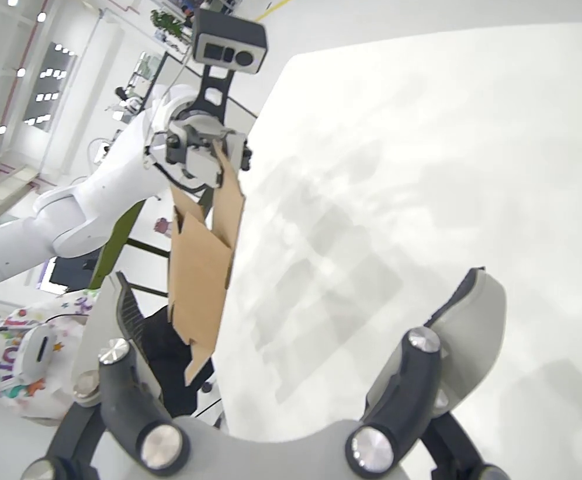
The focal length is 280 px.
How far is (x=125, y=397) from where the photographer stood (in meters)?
0.065

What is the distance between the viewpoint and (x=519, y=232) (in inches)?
8.28

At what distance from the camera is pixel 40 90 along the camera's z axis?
4935mm

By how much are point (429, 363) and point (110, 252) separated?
118.2 centimetres

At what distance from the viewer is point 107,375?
7.1 centimetres

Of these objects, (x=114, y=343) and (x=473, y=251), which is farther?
(x=473, y=251)

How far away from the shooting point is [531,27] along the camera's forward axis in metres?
0.252

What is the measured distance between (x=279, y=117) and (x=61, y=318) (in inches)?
34.12

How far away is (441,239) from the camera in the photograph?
25.6cm

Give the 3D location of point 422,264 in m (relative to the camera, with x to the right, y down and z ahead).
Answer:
(0.123, 0.024, 0.262)

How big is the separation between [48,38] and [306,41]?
19.071 feet

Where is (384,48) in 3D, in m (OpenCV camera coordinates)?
(0.137, -0.284, 0.418)

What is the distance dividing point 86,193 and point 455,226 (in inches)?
20.05

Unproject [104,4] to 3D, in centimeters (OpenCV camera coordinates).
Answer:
(-360.7, -458.6, 505.0)

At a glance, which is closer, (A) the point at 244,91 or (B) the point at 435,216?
(B) the point at 435,216

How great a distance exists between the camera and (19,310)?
76.7cm

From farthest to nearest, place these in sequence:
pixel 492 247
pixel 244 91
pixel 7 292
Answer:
pixel 7 292
pixel 244 91
pixel 492 247

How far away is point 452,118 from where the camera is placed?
29.1 cm

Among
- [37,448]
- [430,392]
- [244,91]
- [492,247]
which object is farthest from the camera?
[244,91]

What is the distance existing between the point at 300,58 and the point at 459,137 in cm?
51.2

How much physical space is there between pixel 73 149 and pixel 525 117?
6923 mm

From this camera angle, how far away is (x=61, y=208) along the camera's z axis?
1.415 feet
